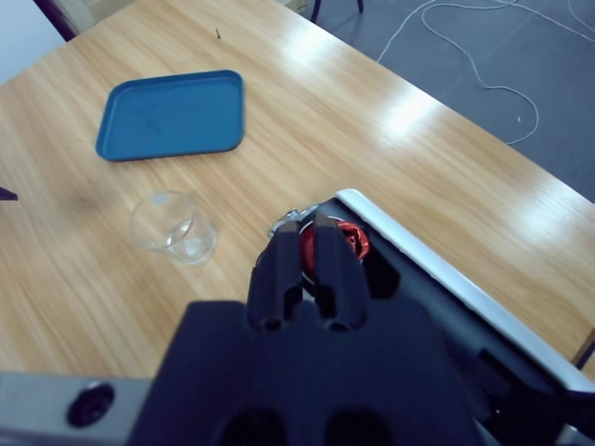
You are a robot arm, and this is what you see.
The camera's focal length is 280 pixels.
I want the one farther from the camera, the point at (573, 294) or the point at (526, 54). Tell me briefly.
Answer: The point at (526, 54) is further.
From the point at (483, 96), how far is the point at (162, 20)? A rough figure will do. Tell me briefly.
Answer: I get 1.56 metres.
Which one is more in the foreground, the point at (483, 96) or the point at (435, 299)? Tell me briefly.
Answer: The point at (435, 299) is closer.
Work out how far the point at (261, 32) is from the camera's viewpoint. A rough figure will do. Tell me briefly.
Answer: Its depth is about 0.54 metres.
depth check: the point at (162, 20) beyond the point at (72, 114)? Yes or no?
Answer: yes
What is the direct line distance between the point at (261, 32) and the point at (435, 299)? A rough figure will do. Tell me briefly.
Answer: About 0.61 metres, straight-line.
